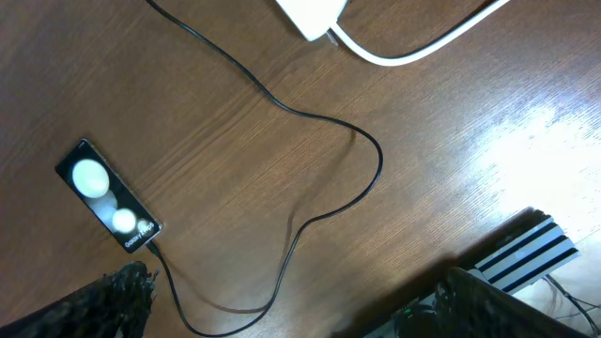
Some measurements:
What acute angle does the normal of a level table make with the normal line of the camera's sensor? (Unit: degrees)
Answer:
13
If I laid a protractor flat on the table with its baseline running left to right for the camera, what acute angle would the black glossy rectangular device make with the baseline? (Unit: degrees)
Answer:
51
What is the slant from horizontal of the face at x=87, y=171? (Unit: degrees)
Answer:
1
